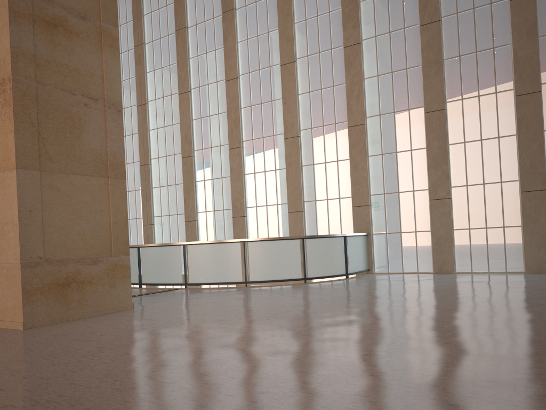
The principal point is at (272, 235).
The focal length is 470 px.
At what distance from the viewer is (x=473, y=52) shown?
18028mm

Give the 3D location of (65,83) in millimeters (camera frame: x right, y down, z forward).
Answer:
(-5044, -3697, 11460)

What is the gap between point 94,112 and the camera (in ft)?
39.8

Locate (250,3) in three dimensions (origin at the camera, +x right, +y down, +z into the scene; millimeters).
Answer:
(-1129, -11567, 23502)

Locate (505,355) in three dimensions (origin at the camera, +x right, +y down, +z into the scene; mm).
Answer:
(3035, 1561, 6152)

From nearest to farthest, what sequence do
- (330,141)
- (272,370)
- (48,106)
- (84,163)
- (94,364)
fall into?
(272,370)
(94,364)
(48,106)
(84,163)
(330,141)

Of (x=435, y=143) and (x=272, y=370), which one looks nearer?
(x=272, y=370)

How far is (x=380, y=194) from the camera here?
20.1 metres

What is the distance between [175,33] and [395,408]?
2608 centimetres

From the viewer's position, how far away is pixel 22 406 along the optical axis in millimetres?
5132

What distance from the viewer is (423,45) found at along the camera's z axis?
1889 cm

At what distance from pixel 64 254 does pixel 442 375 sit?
29.8ft

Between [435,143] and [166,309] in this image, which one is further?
[435,143]

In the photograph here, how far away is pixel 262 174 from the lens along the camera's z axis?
23316 mm

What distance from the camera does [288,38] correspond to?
2220 cm

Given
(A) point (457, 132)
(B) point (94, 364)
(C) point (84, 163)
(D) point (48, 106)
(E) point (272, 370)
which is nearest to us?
(E) point (272, 370)

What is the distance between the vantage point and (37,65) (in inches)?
428

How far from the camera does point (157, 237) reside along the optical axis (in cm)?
2730

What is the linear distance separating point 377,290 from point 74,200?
872 centimetres

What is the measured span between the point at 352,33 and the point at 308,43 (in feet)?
7.32

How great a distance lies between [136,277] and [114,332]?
10195 mm

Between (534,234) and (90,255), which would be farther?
(534,234)

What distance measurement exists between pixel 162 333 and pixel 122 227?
15.4 ft
